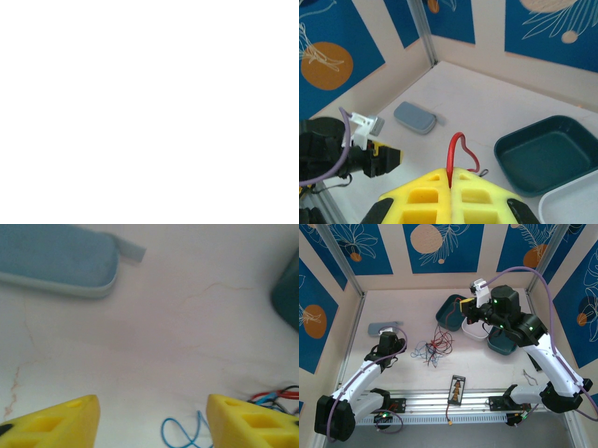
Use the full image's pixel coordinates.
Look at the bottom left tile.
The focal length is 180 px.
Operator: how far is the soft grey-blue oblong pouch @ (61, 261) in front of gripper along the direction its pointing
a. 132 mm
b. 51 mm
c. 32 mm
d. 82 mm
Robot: a
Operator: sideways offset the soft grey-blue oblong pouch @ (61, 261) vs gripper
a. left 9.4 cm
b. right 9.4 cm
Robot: a
